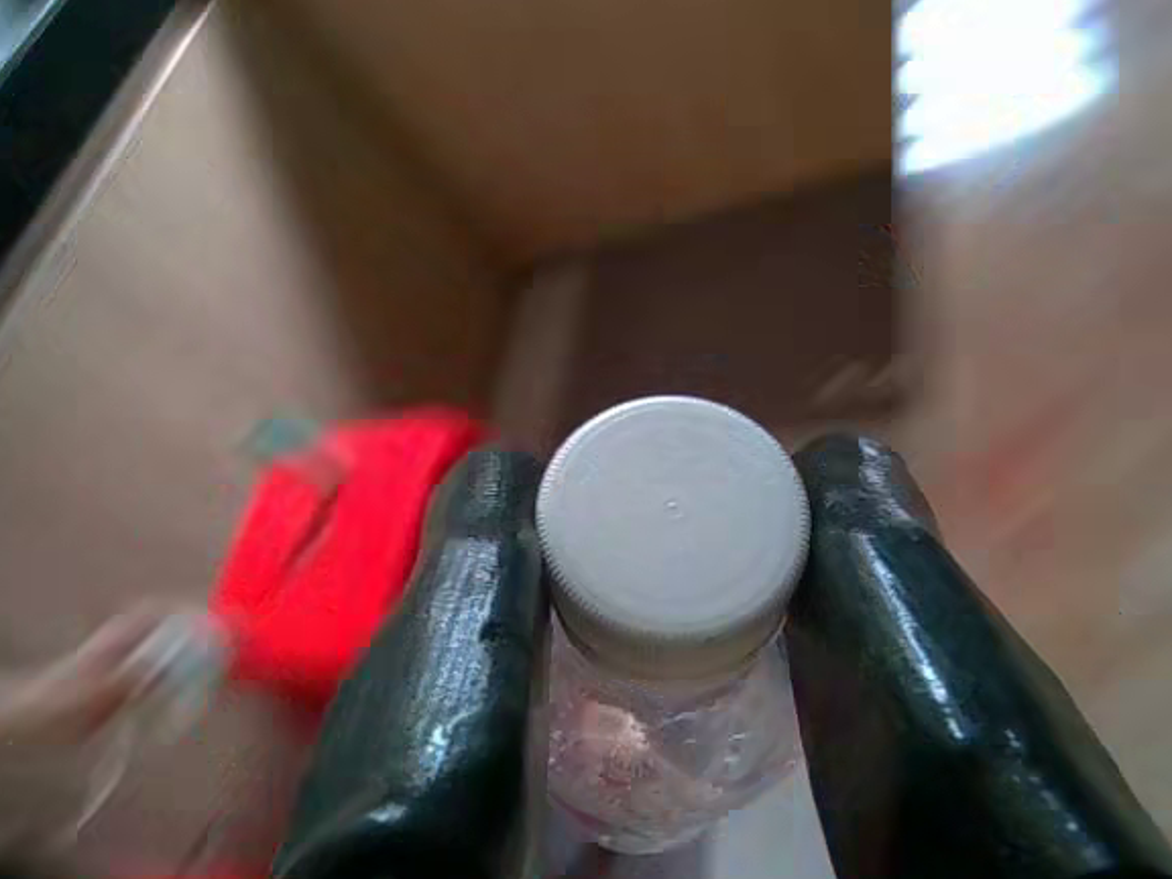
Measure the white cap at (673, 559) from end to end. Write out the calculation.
Real size ≈ 3.0 cm
Edges: (673, 397), (673, 676)
Size in pixels = 676 - 397 = 279 px
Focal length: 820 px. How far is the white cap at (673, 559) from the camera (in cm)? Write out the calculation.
Depth = focal length · real size / size in pixels = 820 · 3.0 / 279 = 8.8 cm
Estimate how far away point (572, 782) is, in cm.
11.6
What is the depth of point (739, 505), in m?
0.083
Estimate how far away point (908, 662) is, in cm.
6.2
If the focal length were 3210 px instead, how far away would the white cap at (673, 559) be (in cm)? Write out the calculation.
Depth = focal length · real size / size in pixels = 3210 · 3.0 / 279 = 34.5 cm
